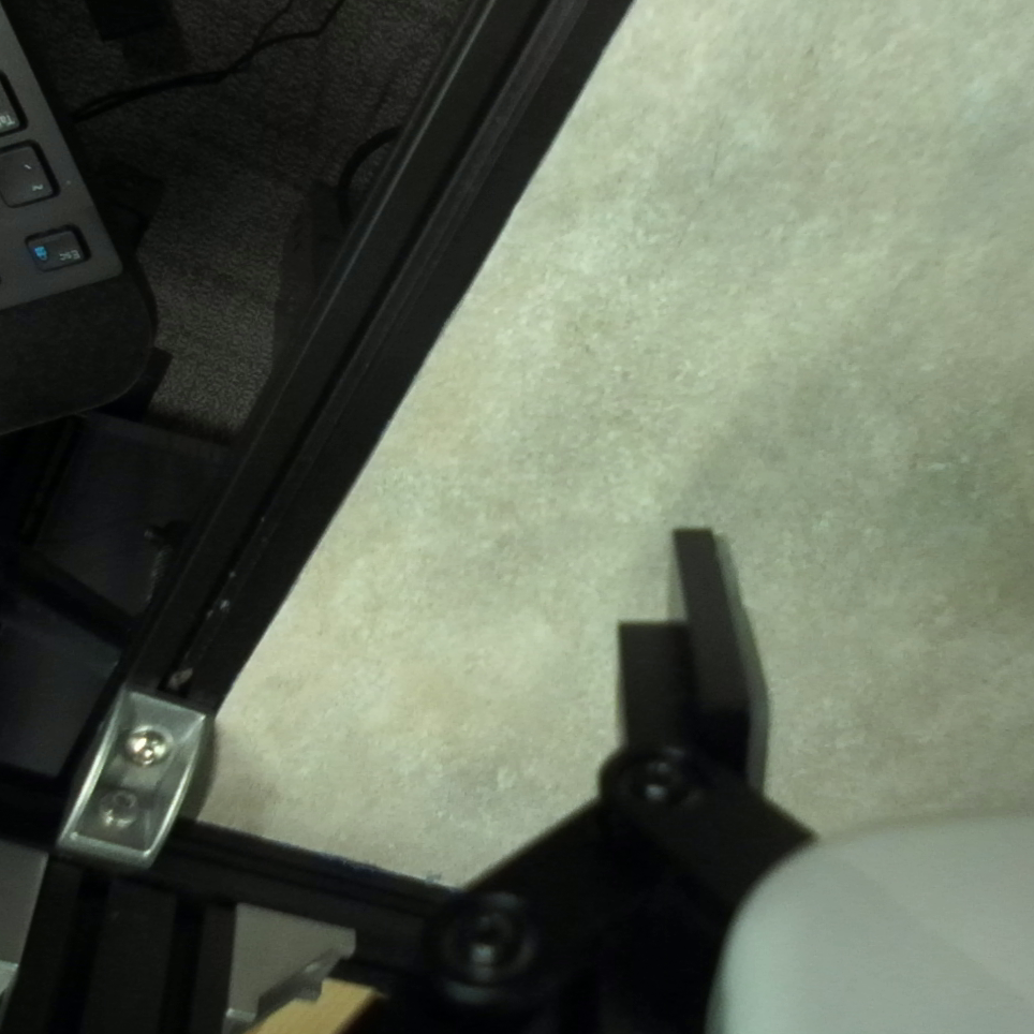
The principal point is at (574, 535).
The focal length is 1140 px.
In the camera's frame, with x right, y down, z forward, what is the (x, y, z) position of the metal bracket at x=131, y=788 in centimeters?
[-9.3, 5.3, 23.9]
